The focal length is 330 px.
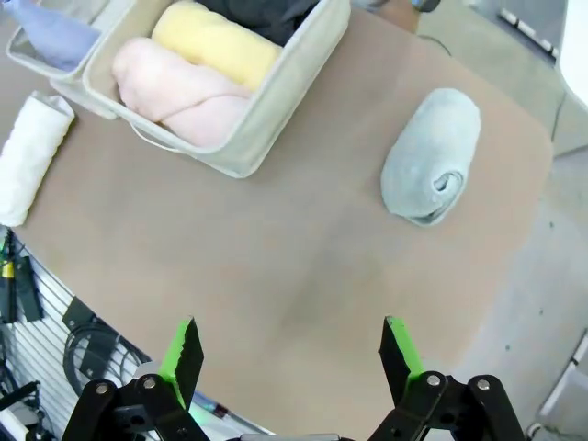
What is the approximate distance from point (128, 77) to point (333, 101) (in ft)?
0.858

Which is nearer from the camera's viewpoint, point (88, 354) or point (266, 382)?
point (266, 382)

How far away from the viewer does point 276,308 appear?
0.412m

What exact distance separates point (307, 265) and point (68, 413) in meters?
0.708

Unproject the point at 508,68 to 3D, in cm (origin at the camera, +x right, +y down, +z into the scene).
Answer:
(106.8, -79.3, 128.7)

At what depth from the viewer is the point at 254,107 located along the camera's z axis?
28.6 centimetres

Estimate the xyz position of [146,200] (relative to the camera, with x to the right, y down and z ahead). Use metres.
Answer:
(-0.203, -0.036, 0.427)

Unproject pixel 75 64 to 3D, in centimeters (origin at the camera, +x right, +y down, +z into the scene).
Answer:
(-31.8, -23.6, 36.9)

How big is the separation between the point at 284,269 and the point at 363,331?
128 mm

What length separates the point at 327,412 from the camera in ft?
1.325

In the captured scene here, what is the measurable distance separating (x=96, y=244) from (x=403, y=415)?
47.6 centimetres

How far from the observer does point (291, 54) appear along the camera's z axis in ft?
0.943

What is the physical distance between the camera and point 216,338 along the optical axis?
0.416m

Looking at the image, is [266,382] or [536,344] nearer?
[266,382]

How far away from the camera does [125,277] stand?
16.81 inches

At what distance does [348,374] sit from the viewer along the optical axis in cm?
40.4

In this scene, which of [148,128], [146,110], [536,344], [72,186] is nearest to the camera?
[148,128]

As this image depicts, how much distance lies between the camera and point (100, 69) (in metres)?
0.322

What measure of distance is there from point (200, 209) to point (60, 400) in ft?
2.106

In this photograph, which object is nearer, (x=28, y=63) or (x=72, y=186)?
(x=28, y=63)

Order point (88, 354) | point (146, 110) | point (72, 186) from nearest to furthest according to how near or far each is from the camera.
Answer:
1. point (146, 110)
2. point (72, 186)
3. point (88, 354)

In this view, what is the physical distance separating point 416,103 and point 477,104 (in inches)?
3.80

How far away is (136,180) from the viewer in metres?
0.429
